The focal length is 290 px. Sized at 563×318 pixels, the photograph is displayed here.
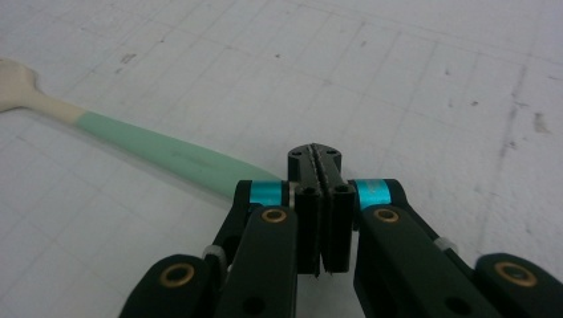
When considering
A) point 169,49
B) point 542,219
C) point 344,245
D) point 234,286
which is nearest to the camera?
point 234,286

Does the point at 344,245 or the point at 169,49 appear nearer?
the point at 344,245

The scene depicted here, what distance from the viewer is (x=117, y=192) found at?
0.388 feet

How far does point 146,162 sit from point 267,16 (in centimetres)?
10.6

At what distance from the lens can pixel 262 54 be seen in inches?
5.93

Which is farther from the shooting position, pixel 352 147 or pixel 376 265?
pixel 352 147

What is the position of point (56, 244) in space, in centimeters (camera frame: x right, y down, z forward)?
(-8.6, 3.3, 11.0)

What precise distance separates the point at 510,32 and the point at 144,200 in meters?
0.19

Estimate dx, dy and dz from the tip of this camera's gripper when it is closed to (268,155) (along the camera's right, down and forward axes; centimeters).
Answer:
(-1.4, -0.8, 0.9)

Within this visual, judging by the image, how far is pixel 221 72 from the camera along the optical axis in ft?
0.48

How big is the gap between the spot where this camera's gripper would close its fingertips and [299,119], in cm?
2.9

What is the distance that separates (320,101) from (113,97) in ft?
0.34

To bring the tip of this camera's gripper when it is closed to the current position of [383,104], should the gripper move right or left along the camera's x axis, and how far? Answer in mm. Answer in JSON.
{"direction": "right", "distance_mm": 37}

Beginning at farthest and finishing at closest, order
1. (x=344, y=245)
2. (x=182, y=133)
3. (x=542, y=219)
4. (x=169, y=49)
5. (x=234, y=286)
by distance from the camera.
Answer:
1. (x=169, y=49)
2. (x=182, y=133)
3. (x=542, y=219)
4. (x=344, y=245)
5. (x=234, y=286)

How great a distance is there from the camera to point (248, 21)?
0.17 metres

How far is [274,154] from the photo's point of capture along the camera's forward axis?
0.398 feet

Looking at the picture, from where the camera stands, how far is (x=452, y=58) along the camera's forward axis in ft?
0.46

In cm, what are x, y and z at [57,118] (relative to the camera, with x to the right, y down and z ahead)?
(-11.0, -2.0, 14.1)

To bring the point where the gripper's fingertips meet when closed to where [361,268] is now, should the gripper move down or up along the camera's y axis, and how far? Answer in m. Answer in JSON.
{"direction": "down", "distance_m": 0.020}

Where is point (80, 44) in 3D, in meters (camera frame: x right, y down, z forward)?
(-0.118, -0.067, 0.168)

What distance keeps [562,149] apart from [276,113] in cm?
11.4

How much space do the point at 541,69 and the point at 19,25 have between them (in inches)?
11.53

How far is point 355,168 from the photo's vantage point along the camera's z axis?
0.377 feet

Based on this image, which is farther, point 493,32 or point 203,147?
point 493,32

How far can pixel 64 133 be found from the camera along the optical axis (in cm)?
13.6

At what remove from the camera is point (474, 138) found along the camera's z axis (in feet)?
0.39

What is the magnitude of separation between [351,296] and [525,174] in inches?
3.19
